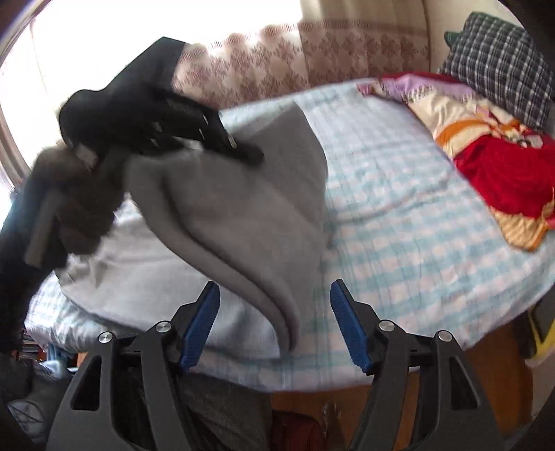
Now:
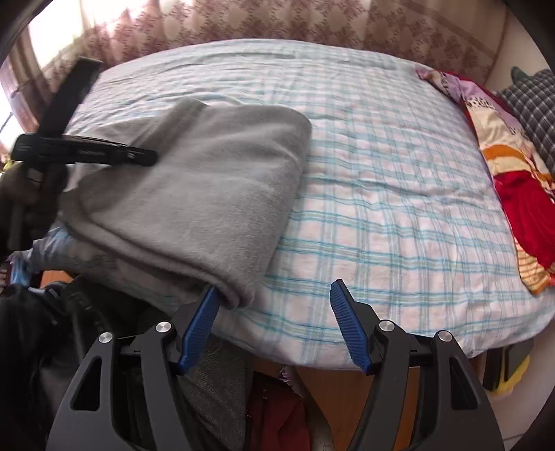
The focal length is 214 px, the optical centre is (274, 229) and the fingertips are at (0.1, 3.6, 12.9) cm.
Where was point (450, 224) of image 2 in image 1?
[409, 231]
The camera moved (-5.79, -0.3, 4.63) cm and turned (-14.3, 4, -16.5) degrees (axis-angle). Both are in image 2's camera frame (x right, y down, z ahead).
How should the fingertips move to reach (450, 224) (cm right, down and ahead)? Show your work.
Same point in image 1: (409, 231)
Lens distortion: too large to triangulate
Depth ≈ 19.3 cm
Right of the camera ≈ 21.2 cm
Down from the camera ≈ -0.6 cm
Offset = (right, down, depth) − fingertips = (21.2, -0.6, 19.3) − (0.1, 3.6, 12.9) = (21.1, -4.2, 6.4) cm
If I closed now, would that point be between the fingertips? no
